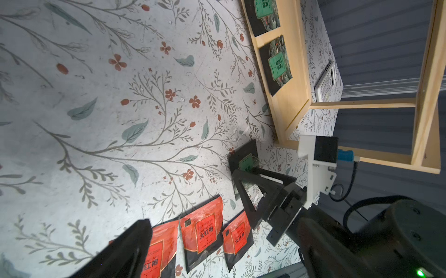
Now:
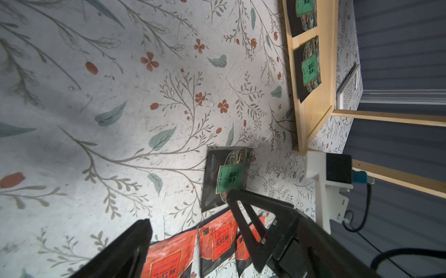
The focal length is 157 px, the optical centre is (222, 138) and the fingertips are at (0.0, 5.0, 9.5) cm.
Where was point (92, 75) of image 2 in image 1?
[63, 75]
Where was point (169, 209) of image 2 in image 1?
[147, 200]
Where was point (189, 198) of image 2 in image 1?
[168, 189]
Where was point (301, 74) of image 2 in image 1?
[269, 70]
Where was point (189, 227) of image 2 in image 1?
[170, 218]
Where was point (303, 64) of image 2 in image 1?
[270, 60]
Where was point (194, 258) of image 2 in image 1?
[178, 250]
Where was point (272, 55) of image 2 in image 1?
[240, 55]
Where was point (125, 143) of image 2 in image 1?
[97, 136]
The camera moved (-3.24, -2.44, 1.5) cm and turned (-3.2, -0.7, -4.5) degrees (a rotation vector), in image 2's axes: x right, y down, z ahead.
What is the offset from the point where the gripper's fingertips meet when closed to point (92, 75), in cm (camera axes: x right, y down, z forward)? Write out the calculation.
Match in image 1: (63, 75)
Lens distortion: small
With the camera's turn undone = (63, 75) rotated by (3.2, 0.7, 4.5) degrees = (69, 53)
Shift in x = 69 - 92 = -23 px
Pixels from centre = 69 - 222 = -153 px
Depth = (focal length · move right - pixels from centre · move ahead) / shift = (157 · (-3.24) - (-153) · 1.5) / (-23) = (-508.68 - (-229.5)) / (-23) = -279.18 / (-23) = 12.1 cm
Right of the camera ≈ -10.0 cm
Down from the camera ≈ -4.6 cm
From the fingertips = (right, down, depth) - fingertips = (-10.0, -4.6, 12.1) - (0.0, 5.0, 9.5) = (-10.0, -9.6, 2.6) cm
If I closed now, would that point be between the fingertips? no
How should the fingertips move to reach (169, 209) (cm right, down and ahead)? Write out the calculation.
Match in image 1: (147, 200)
Lens distortion: small
With the camera's turn undone = (147, 200) rotated by (3.2, 0.7, 4.5) degrees = (147, 184)
Shift in y = 184 - 209 = -25 px
Pixels from centre = 184 - 138 = 46 px
Depth = (focal length · move down - pixels from centre · move ahead) / shift = (157 · (-2.44) - 46 · 1.5) / (-25) = (-383.08 - 69) / (-25) = -452.08 / (-25) = 18.1 cm
Right of the camera ≈ -6.2 cm
Down from the camera ≈ 7.7 cm
From the fingertips = (right, down, depth) - fingertips = (-6.2, 7.7, 18.1) - (0.0, 5.0, 9.5) = (-6.2, 2.7, 8.6) cm
If I closed now, would that point be between the fingertips? no
